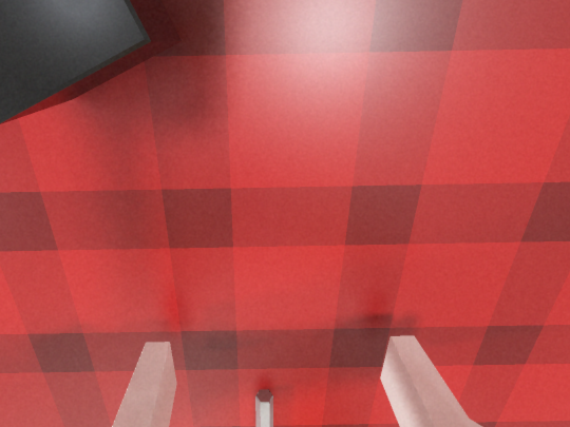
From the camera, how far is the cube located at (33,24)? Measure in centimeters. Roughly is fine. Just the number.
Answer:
5
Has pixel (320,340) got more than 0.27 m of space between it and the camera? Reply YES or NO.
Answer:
NO
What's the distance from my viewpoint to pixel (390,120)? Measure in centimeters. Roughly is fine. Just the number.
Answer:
9
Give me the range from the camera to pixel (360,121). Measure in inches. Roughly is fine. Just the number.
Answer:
4
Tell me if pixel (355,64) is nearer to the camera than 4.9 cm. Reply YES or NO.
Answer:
NO
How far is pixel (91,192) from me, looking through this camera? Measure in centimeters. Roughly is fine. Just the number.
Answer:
9
